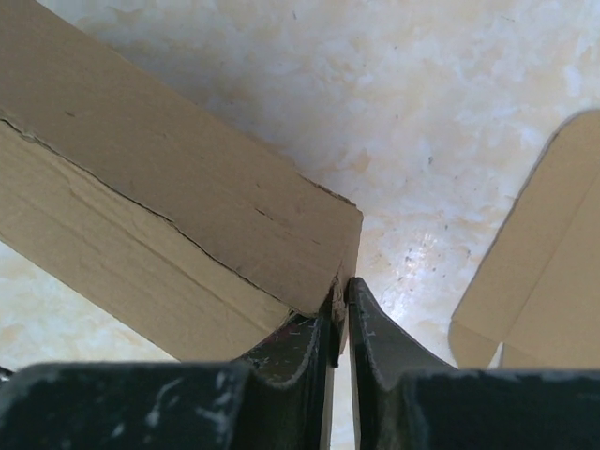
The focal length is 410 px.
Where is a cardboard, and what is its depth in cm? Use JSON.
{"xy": [139, 199], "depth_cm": 13.9}
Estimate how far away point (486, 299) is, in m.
0.344
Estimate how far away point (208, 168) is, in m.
0.149
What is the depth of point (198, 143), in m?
0.154
